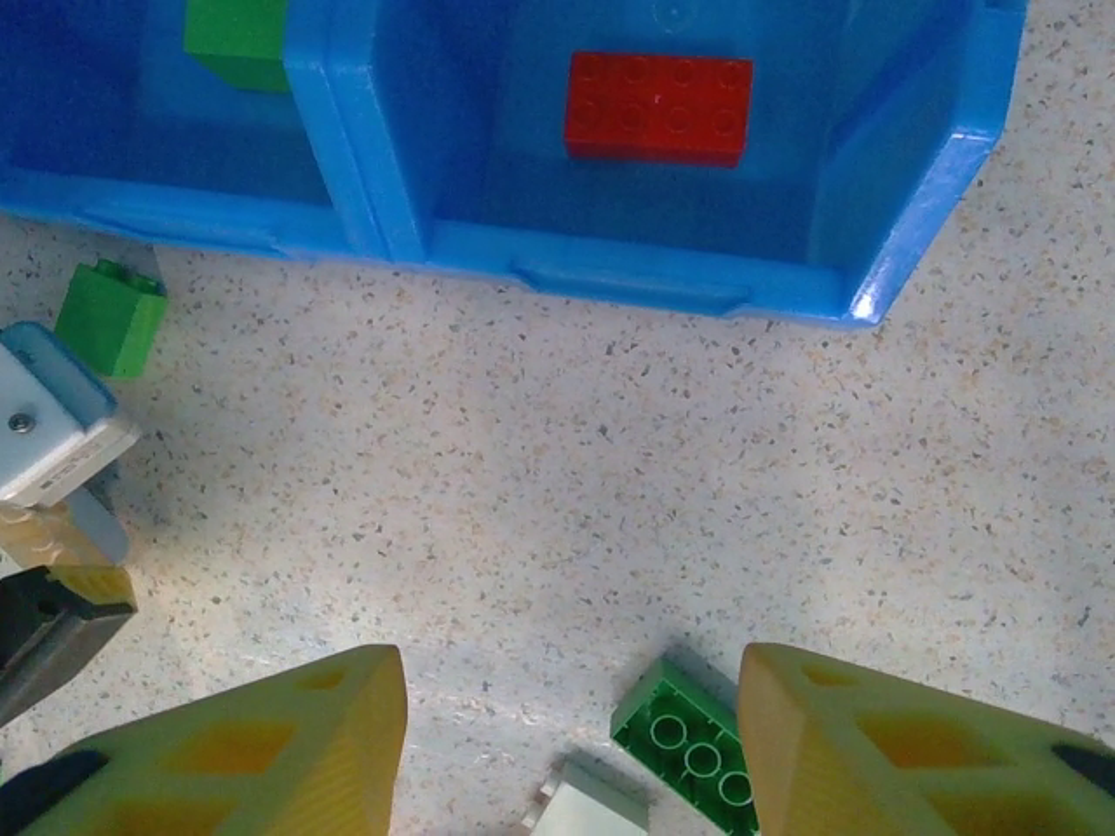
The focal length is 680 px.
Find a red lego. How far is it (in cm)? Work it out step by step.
Pixel: (661, 105)
Edge pixels: (566, 103), (748, 114)
Size in the image = √((748 − 566)² + (114 − 103)²) = 182 px
True size ≈ 6.3 cm
Distance from the camera = focal length × true size / size in the image = 680 × 6.3 / 182 = 23.5 cm
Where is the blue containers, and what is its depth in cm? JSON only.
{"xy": [906, 209], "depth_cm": 16.4}
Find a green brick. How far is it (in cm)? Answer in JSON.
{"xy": [689, 741], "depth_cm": 25.2}
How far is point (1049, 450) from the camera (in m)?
0.25
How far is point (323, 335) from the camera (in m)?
0.28
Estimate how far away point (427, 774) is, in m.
0.28
